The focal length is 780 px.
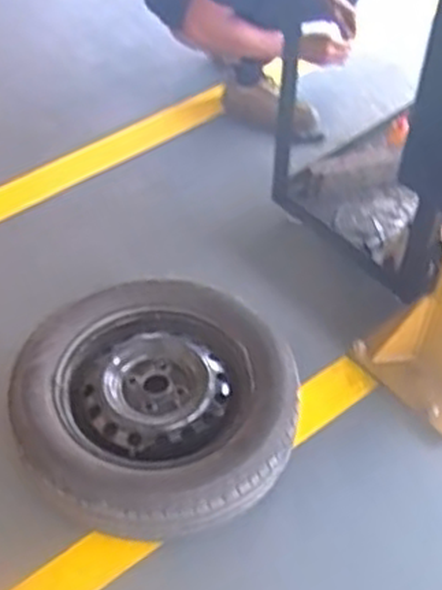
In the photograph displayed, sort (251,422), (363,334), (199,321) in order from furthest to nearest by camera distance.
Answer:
(363,334) → (199,321) → (251,422)

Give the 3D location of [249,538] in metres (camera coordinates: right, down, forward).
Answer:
(0.056, 0.483, 1.494)

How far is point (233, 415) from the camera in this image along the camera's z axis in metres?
1.50

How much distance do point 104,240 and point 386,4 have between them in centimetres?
108.1

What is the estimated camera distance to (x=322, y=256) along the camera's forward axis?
188.5 cm

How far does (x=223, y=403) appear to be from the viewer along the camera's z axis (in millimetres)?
1545

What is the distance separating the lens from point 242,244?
1945 mm

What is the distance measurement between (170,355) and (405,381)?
0.52 m

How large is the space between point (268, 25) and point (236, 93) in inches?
14.84

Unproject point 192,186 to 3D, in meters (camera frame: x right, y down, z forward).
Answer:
(-0.070, -0.269, 2.058)

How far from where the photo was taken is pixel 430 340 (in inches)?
63.95

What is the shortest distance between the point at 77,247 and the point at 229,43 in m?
0.63

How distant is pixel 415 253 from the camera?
173.9 cm

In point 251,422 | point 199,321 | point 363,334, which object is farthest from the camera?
point 363,334

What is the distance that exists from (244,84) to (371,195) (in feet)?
1.66

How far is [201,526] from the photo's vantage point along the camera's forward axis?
1.43 metres

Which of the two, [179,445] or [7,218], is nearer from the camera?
[179,445]

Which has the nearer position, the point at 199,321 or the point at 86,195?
the point at 199,321

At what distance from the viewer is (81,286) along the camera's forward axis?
1.94 meters

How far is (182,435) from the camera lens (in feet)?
4.84

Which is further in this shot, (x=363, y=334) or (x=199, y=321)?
(x=363, y=334)

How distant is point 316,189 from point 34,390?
86.1cm

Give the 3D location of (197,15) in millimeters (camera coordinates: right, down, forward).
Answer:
(-52, -680, 2055)
